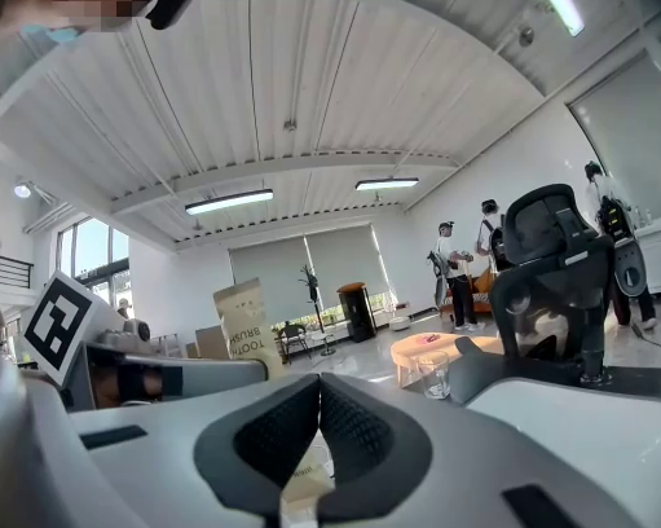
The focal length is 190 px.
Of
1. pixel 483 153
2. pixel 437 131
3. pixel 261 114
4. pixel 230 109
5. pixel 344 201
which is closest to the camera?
pixel 230 109

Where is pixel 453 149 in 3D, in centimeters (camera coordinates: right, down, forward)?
(211.7, -201.6, 284.7)

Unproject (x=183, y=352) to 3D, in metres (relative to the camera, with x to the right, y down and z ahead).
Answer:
(-2.961, 1.728, 3.089)

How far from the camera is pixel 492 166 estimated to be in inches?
103.11

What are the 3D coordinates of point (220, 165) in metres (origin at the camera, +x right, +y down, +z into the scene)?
(-1.340, -1.244, 2.101)

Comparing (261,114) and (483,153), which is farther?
(483,153)

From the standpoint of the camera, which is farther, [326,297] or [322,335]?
[326,297]

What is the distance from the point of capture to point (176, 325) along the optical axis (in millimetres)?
3239

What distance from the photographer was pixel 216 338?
340.6 cm

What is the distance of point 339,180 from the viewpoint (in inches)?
128.37

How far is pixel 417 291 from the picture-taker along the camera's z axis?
14.775 ft

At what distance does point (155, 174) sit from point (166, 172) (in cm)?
39.0

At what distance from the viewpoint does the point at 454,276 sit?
265.2 centimetres

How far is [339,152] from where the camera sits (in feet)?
8.27

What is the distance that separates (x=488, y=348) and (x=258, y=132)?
281.6 centimetres

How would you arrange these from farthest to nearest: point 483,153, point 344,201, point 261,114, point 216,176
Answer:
point 344,201, point 483,153, point 216,176, point 261,114

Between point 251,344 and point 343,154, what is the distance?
2.93 meters

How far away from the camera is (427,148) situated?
2762 mm

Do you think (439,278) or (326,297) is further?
(326,297)

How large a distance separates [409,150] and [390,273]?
264.5cm

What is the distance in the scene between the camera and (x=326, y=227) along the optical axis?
4.53 metres

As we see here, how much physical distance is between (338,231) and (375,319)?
218.9 centimetres

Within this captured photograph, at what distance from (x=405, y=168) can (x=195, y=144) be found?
3219 mm
